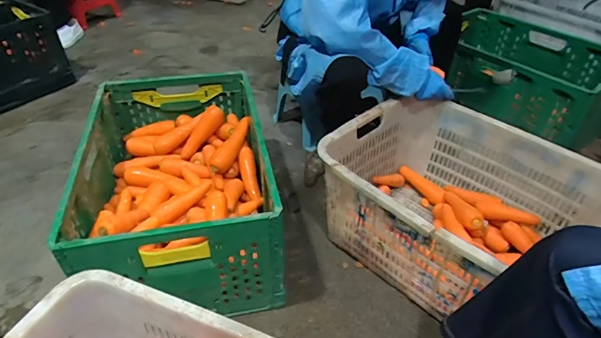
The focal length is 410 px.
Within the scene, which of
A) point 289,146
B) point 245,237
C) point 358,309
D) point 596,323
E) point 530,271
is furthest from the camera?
point 289,146

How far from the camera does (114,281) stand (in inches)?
24.48

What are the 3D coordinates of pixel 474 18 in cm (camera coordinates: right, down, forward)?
(70.8, -61.2, 165.8)

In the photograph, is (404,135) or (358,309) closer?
(358,309)

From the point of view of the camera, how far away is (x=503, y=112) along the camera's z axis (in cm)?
131.9

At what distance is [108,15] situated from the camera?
2386 millimetres

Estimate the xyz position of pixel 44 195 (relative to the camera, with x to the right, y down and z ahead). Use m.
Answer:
(-0.730, 0.075, 1.164)

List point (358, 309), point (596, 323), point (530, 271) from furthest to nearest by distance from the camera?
1. point (358, 309)
2. point (530, 271)
3. point (596, 323)

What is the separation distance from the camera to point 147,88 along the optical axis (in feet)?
3.812

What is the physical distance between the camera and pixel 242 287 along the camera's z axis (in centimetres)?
86.5

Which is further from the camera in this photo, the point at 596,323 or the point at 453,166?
the point at 453,166

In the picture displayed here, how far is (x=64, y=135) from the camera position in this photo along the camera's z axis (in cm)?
149.0

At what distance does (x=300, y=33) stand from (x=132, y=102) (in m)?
0.521

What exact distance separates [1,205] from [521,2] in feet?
6.988

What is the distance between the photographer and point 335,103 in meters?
1.086

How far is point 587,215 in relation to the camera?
0.932 meters

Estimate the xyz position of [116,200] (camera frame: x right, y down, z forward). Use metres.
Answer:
(-0.453, 0.079, 1.007)

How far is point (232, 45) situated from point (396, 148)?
4.095ft

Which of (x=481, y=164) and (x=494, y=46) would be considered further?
(x=494, y=46)

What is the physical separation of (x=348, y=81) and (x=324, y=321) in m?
0.577

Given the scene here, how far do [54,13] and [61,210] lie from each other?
1.840m

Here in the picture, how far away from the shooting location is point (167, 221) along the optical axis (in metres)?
0.883

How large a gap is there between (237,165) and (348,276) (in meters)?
0.403
